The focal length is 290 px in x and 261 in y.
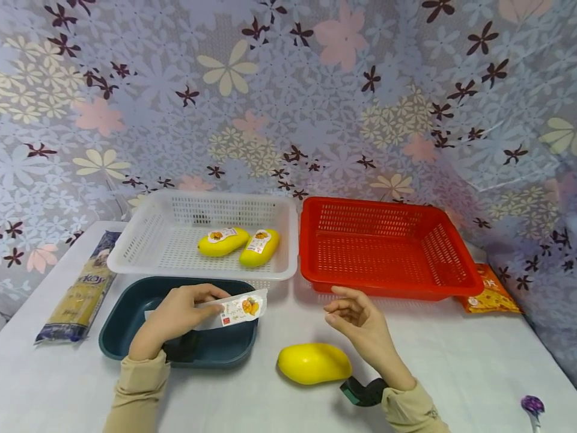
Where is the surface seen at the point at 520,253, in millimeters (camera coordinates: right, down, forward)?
(520, 91, 649)

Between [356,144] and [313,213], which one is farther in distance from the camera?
[313,213]

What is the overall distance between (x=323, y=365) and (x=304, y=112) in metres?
0.47

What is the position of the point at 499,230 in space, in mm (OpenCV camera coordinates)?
(465, 34, 638)

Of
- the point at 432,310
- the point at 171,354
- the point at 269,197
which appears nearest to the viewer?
the point at 171,354

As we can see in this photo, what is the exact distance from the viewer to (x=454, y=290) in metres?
0.61

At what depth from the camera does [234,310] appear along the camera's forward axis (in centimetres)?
46.6

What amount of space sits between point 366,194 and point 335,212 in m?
0.09

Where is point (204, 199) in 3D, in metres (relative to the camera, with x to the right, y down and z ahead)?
(-0.208, -0.047, 0.720)

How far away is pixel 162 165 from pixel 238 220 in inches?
8.92

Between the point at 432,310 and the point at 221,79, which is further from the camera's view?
the point at 432,310

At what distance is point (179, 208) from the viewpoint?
0.73 metres

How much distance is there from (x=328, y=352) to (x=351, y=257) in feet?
0.98

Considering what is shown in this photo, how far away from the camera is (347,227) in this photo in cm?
75.2

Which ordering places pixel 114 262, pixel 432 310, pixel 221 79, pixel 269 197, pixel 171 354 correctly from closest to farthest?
1. pixel 171 354
2. pixel 221 79
3. pixel 114 262
4. pixel 432 310
5. pixel 269 197

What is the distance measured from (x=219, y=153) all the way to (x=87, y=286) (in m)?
0.38

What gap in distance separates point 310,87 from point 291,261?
347 mm

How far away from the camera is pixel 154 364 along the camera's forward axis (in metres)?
0.35

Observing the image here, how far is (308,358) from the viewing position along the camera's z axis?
0.46 meters

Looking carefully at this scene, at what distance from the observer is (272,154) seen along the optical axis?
1.987 ft

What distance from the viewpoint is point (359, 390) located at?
0.40m

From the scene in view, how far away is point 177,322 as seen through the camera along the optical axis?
0.39 metres

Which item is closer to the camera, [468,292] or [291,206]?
[468,292]
